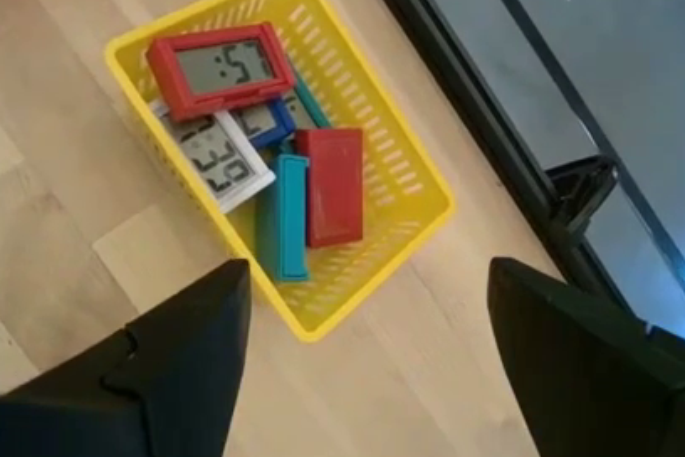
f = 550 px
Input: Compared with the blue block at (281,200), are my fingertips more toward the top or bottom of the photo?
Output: The fingertips are closer to the bottom edge than the blue block at (281,200).
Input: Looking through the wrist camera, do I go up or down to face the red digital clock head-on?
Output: Move up in the image.
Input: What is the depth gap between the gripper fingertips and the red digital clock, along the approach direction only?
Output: 157 mm more.
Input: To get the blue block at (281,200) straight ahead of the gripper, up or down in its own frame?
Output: Move the gripper down.
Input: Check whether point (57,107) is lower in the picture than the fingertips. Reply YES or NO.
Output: NO.
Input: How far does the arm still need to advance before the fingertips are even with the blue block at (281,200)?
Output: Roughly 151 mm ahead of the tips.
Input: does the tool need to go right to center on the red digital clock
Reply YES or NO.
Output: NO
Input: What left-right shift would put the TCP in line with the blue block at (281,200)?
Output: Something like 32 mm left.
